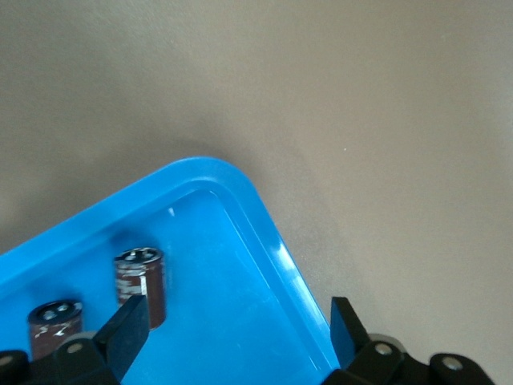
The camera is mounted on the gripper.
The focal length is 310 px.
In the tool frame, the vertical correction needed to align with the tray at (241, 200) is 58mm up.
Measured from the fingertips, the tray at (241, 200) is 62mm away.
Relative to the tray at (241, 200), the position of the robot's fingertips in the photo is lower.
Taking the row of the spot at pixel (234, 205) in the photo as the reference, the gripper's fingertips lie below it.
